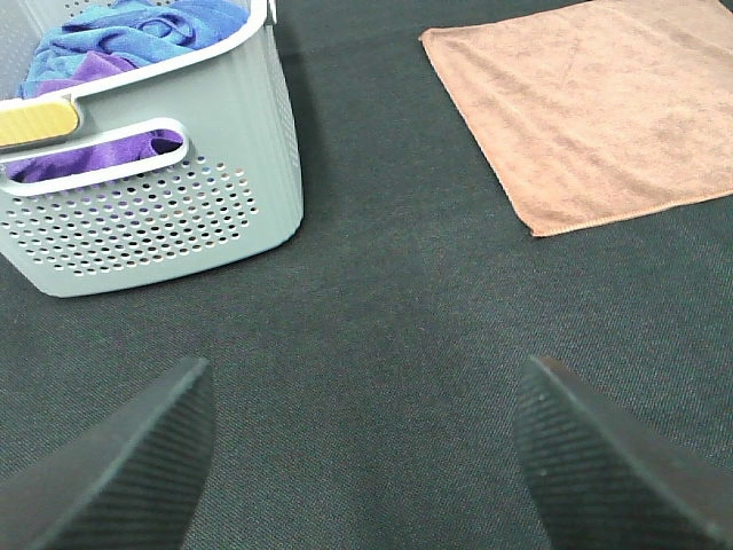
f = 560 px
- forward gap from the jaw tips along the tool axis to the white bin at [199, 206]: 30.1 cm
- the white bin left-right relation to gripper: left
